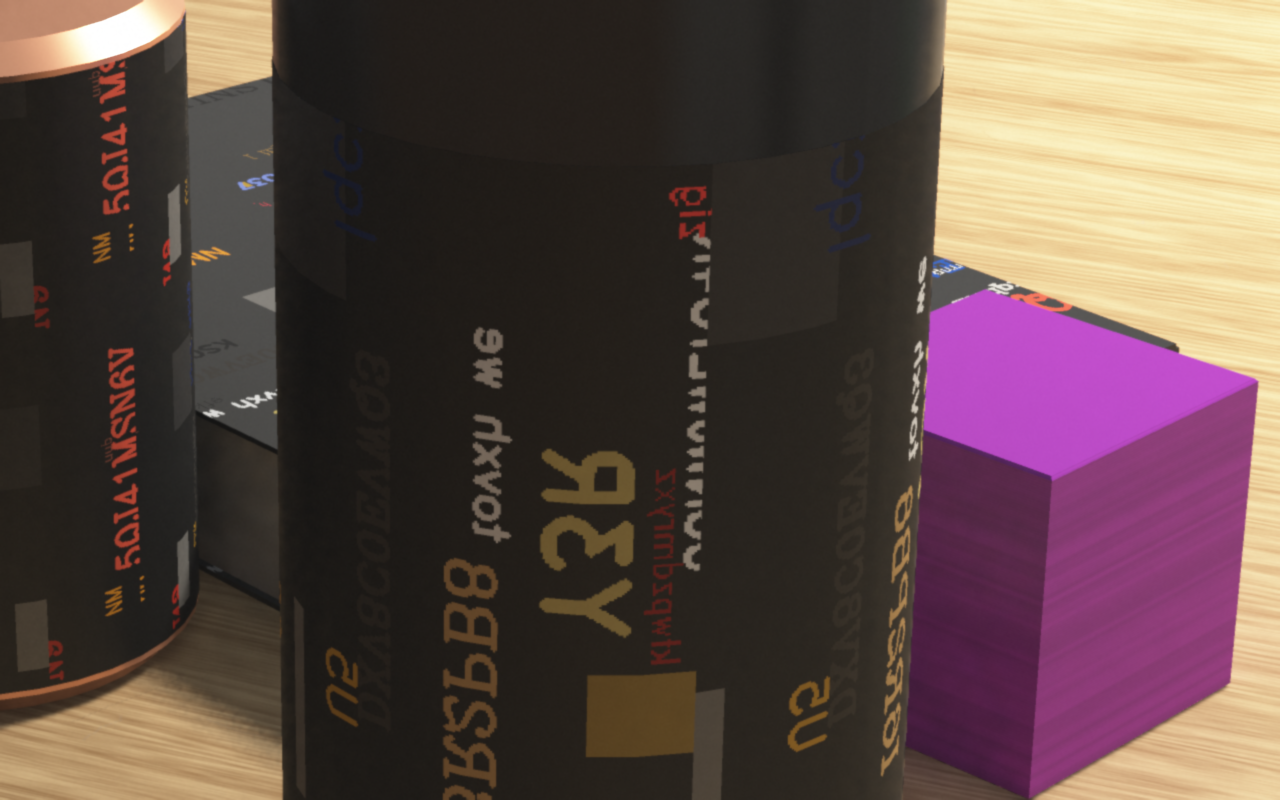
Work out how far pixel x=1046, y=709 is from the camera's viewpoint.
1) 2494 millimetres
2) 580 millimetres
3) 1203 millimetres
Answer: 2
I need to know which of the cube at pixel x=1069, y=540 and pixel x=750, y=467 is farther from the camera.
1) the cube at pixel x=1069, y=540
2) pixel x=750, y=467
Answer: 1
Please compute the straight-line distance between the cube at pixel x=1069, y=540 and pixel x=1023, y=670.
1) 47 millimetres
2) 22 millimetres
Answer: 2
